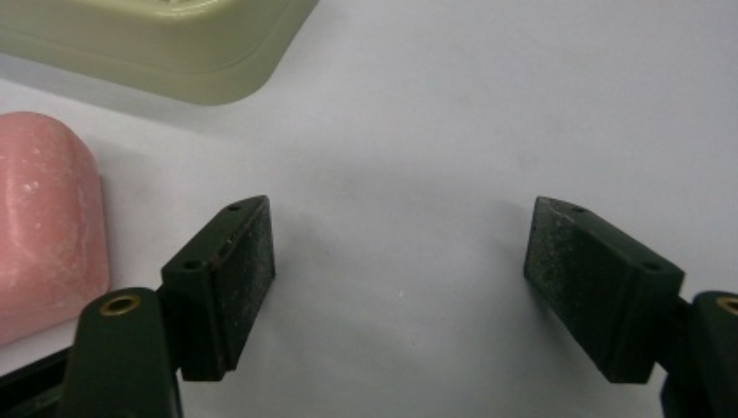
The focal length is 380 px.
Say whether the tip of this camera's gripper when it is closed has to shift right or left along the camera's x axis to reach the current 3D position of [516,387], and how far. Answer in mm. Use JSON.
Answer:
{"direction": "right", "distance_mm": 27}

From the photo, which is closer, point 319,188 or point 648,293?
point 648,293

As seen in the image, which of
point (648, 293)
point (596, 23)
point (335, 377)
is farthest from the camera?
point (596, 23)

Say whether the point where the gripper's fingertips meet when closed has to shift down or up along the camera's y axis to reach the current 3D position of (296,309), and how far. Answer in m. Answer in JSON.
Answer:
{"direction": "down", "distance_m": 0.020}

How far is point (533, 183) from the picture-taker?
0.116 m

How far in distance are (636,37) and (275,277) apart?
163 mm

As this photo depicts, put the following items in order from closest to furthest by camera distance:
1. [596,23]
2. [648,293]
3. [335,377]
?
[648,293] < [335,377] < [596,23]

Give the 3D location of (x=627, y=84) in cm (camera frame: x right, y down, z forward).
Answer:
(9.4, -4.5, 13.6)

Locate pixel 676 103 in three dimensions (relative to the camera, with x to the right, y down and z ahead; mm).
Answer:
(108, -37, 132)

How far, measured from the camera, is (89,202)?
9.8cm

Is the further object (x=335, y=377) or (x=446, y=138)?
(x=446, y=138)

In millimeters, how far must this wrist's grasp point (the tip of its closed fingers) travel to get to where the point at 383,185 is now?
15

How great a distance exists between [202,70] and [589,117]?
5.09 inches

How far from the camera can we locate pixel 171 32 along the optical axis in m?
0.109

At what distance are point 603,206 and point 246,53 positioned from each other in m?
0.121

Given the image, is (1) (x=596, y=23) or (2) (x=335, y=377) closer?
(2) (x=335, y=377)

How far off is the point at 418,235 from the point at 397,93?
0.181 feet

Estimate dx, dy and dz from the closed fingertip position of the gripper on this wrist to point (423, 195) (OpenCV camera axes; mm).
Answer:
(8, -10, 2)

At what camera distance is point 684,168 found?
4.69 inches

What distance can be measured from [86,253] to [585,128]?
0.150 meters

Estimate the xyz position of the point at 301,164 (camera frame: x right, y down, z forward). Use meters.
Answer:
(-0.021, -0.014, 0.120)

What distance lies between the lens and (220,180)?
117mm

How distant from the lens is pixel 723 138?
12.5 centimetres

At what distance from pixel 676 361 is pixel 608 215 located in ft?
0.198

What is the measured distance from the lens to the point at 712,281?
0.335 ft

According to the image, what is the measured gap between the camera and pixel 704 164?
120mm

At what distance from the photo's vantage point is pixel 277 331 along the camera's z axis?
0.315 ft
